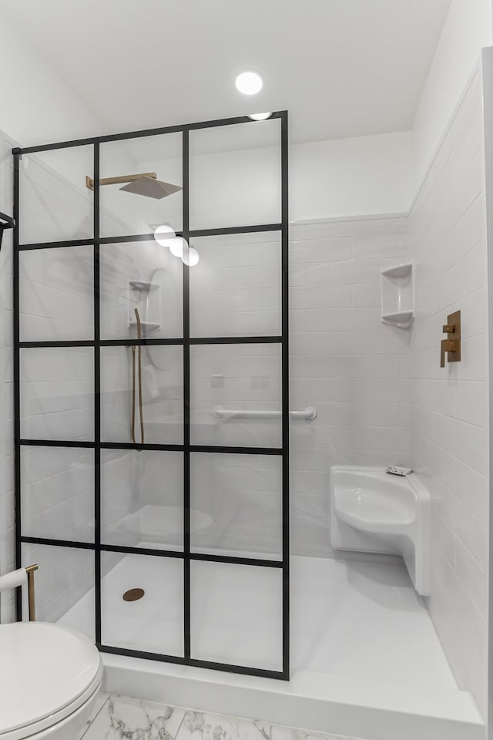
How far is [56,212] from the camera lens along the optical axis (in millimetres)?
1672

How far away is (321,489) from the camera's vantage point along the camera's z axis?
7.97ft

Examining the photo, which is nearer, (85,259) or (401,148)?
(85,259)

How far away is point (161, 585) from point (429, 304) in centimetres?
165

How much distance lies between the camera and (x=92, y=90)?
2.01 m

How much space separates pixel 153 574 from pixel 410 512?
1302 millimetres

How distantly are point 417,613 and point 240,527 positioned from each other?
3.61 ft

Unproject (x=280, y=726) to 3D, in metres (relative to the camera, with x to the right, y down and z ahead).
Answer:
(0.11, 1.18, 1.34)

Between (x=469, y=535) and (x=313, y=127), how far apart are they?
2.20 m

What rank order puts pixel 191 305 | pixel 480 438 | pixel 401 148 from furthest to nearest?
pixel 401 148 → pixel 191 305 → pixel 480 438

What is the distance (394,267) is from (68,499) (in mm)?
1986

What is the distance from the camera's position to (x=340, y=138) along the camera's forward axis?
2.43 m

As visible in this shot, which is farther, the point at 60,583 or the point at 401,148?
the point at 401,148

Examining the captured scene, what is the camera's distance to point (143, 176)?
4.87ft

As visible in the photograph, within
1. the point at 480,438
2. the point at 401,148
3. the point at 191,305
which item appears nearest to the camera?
the point at 480,438

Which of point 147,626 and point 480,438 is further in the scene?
point 147,626

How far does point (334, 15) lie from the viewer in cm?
160

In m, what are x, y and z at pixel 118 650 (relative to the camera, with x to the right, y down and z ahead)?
(-0.48, 1.06, 1.53)

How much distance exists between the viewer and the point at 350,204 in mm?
2420

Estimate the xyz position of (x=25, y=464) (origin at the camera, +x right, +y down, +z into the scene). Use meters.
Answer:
(-0.89, 0.38, 1.64)

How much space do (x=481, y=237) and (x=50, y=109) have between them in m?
1.87

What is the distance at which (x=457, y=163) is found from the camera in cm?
145

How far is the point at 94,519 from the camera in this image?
1576mm
